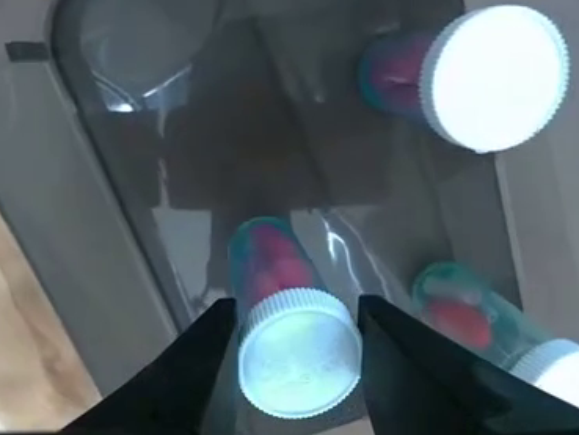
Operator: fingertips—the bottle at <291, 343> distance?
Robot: 0.014 metres.
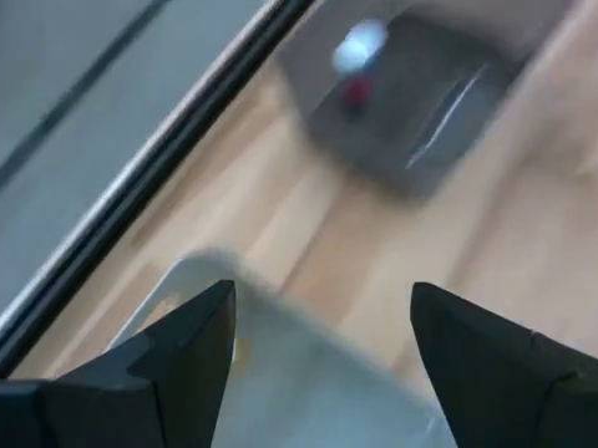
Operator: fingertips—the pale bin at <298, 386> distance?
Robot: 0.190 metres.
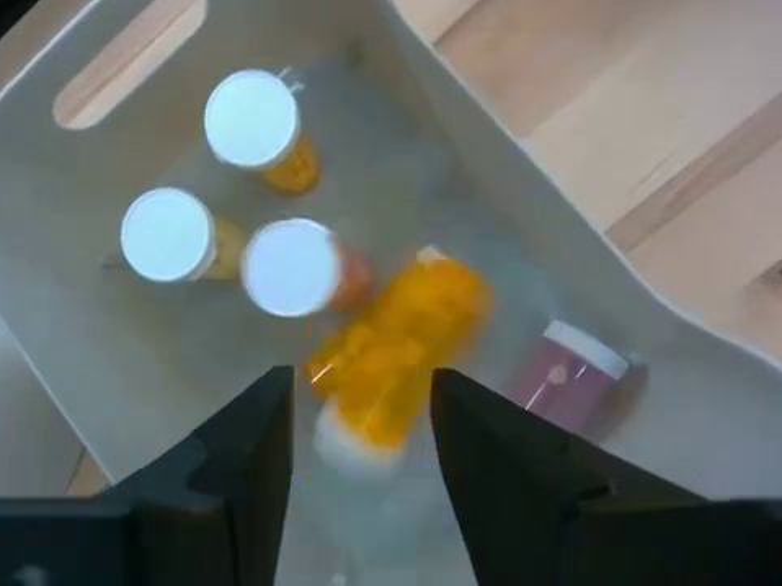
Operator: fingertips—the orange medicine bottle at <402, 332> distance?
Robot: 0.071 metres.
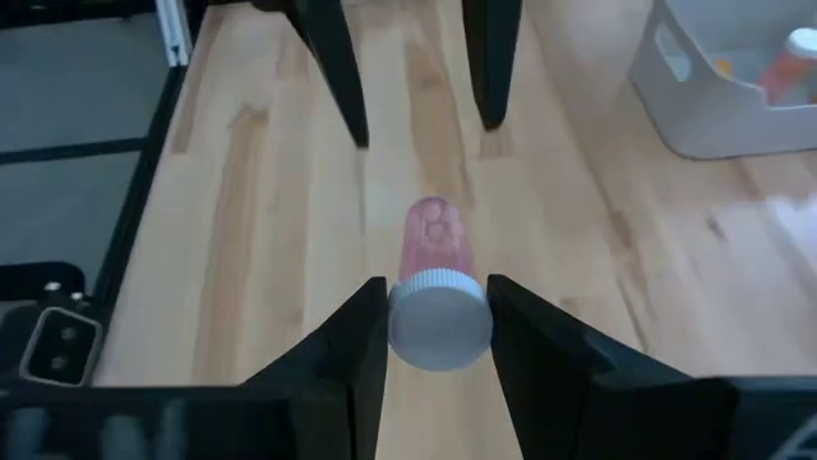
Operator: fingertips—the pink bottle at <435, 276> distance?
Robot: 0.014 metres.
